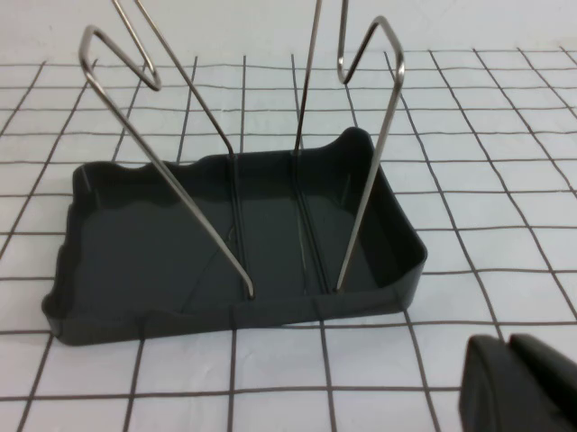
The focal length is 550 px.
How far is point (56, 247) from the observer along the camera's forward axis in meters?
0.349

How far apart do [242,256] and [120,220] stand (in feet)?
0.294

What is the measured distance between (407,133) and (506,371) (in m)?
0.388

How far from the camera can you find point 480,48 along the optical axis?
59.6 centimetres

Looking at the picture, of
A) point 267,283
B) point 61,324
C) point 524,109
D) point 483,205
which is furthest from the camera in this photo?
point 524,109

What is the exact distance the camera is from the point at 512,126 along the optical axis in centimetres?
48.1

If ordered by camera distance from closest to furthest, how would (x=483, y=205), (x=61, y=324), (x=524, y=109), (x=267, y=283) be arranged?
(x=61, y=324) → (x=267, y=283) → (x=483, y=205) → (x=524, y=109)

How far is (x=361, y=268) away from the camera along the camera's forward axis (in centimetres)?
34.3

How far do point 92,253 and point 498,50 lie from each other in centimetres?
47.1

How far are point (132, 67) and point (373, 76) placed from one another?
232 millimetres

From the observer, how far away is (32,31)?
52.9cm

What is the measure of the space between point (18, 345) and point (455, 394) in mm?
229

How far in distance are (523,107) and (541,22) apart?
5.66 inches

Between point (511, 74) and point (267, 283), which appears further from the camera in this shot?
point (511, 74)

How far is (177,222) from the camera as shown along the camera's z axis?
0.370 m

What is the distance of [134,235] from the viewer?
360 millimetres

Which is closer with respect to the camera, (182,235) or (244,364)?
(244,364)

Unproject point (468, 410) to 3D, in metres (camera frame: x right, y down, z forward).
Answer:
(0.037, 0.038, 0.113)

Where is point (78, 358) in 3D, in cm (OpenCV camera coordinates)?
(-10.8, 6.8, 28.5)

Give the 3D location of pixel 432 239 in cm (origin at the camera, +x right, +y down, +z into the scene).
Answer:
(9.7, 0.8, 36.6)

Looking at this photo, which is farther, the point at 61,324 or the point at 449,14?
the point at 449,14

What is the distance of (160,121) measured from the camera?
468 mm

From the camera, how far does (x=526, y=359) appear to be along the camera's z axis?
102 millimetres
